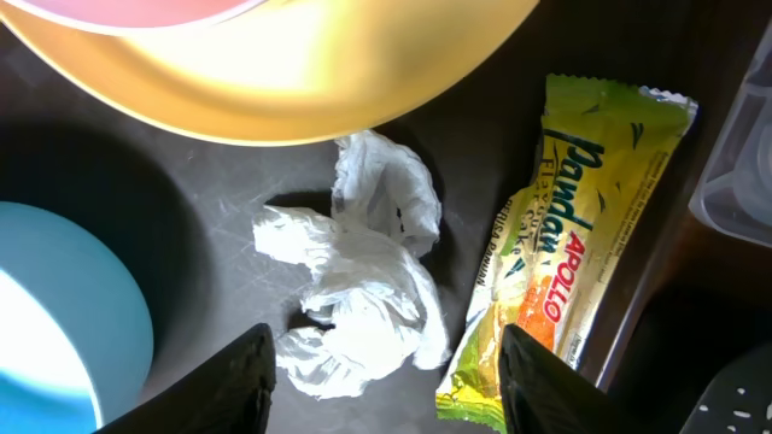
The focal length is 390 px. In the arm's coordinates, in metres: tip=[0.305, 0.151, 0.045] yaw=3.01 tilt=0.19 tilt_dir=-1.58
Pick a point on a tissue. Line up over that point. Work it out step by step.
Tissue: pixel (362, 295)
Spot straight below the gripper: (385, 299)
Gap right in the picture ≈ -0.007 m
Gap up in the picture ≈ 0.000 m
Picture right, in the arm's axes = (cos(yaw), sin(yaw)) = (cos(3.01), sin(3.01)) = (-0.991, 0.131)
Picture up, in the arm's axes = (-sin(yaw), cos(yaw)) = (-0.131, -0.991)
Move = gap right × picture right + gap up × picture up = -0.007 × (-0.991, 0.131) + 0.000 × (-0.131, -0.991) = (0.007, -0.001) m
Goal = tip + move = (0.305, 0.151) + (0.007, -0.001) = (0.312, 0.150) m
Length of the move = √(0.007² + (-0.001)²) = 0.007 m
Lined up before the move (within 0.02 m)? 0.007 < 0.02, so yes
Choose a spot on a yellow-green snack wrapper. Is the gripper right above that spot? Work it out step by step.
Yellow-green snack wrapper: pixel (566, 241)
Spot straight below the gripper: (385, 299)
Gap right in the picture ≈ 0.059 m
Gap up in the picture ≈ 0.018 m
Picture right, in the arm's axes = (cos(yaw), sin(yaw)) = (cos(3.01), sin(3.01)) = (-0.991, 0.131)
Picture up, in the arm's axes = (-sin(yaw), cos(yaw)) = (-0.131, -0.991)
Move = gap right × picture right + gap up × picture up = 0.059 × (-0.991, 0.131) + 0.018 × (-0.131, -0.991) = (-0.061, -0.010) m
Goal = tip + move = (0.305, 0.151) + (-0.061, -0.010) = (0.244, 0.141) m
Length of the move = √((-0.061)² + (-0.010)²) = 0.062 m
Lined up (within 0.02 m)? 0.062 ≥ 0.02, so no
